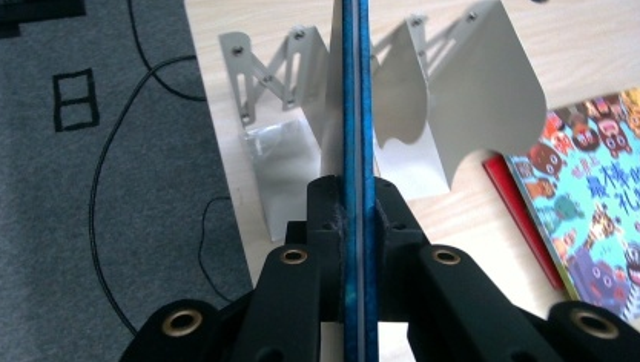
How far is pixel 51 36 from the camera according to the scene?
1113 mm

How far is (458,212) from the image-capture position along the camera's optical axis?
16.33 inches

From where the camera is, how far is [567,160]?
0.42 m

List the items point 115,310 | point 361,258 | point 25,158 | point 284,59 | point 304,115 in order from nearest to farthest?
point 361,258, point 284,59, point 304,115, point 115,310, point 25,158

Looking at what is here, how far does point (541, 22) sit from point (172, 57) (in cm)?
108.1

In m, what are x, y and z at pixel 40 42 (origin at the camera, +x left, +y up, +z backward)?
(0.933, 0.464, -1.102)

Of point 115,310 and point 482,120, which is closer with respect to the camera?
point 482,120

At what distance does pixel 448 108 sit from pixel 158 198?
2.976ft

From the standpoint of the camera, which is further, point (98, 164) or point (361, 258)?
point (98, 164)

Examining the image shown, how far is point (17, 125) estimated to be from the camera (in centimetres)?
101.9

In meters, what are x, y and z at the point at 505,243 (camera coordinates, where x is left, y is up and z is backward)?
(-0.231, -0.078, -0.413)

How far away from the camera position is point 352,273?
0.08 meters

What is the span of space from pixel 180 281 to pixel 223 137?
2.355 ft

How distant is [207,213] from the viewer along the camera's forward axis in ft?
3.35

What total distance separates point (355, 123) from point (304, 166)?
30.8 centimetres

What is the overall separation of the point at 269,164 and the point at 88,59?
108.5 cm

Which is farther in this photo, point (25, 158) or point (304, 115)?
point (25, 158)

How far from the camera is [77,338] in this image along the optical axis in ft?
2.91

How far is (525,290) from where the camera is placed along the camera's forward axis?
400 millimetres

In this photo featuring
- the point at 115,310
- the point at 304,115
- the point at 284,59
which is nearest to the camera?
the point at 284,59

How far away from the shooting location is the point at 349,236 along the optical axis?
85 millimetres

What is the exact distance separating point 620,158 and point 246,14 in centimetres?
53.4

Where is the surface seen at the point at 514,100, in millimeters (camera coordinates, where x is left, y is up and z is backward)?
(-175, 73, -298)
